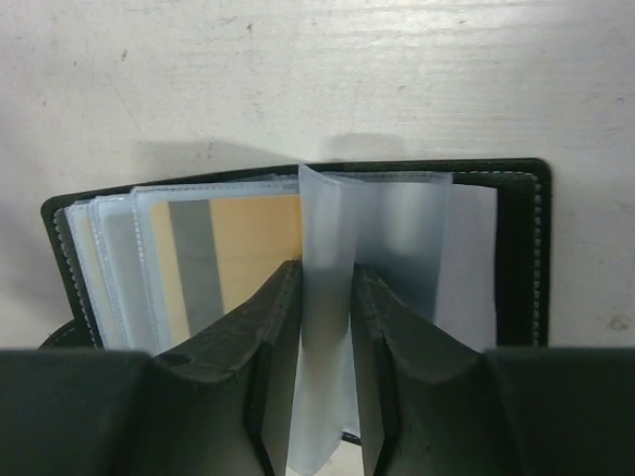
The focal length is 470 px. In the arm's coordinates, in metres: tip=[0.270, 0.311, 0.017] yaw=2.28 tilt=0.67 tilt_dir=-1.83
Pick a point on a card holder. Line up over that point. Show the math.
Card holder: pixel (520, 179)
Spot straight below the gripper: (325, 271)
Gap right in the picture ≈ 0.053 m
Gap up in the picture ≈ 0.034 m
Picture right, in the arm's axes = (cos(yaw), sin(yaw)) = (cos(2.28), sin(2.28)) = (-0.651, 0.759)
Picture up, in the arm's axes = (-sin(yaw), cos(yaw)) = (-0.759, -0.651)
Move = gap right * picture right + gap up * picture up = 0.053 * (-0.651, 0.759) + 0.034 * (-0.759, -0.651) = (-0.060, 0.018) m
Target = tip + move = (0.270, 0.311) + (-0.060, 0.018) = (0.210, 0.329) m
Length of the move = sqrt((-0.060)^2 + 0.018^2) = 0.063 m
Lined up before the move (within 0.02 m)? 0.063 >= 0.02, so no
